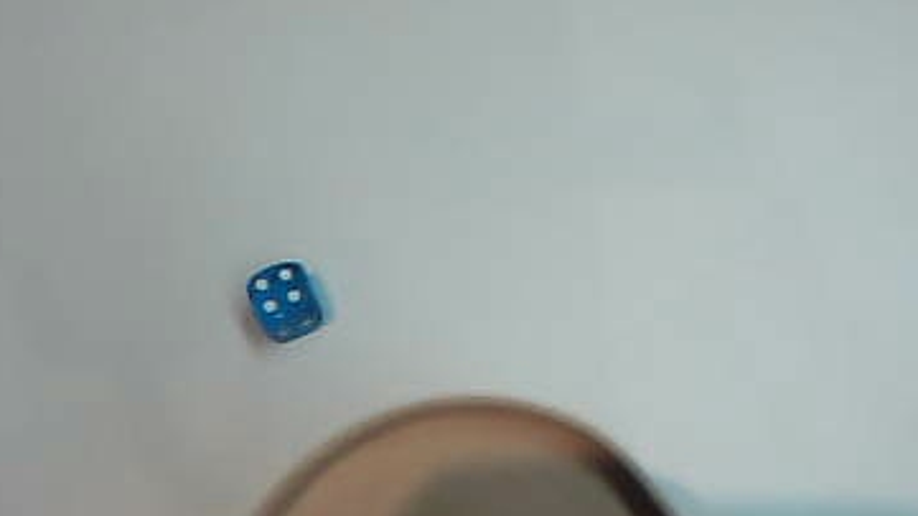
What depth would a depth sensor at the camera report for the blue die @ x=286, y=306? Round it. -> 0.22m
